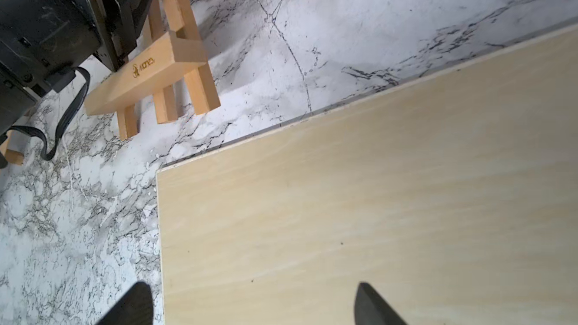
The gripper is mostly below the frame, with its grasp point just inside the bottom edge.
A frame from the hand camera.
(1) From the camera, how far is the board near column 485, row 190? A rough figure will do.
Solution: 15 cm
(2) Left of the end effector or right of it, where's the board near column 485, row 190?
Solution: Right
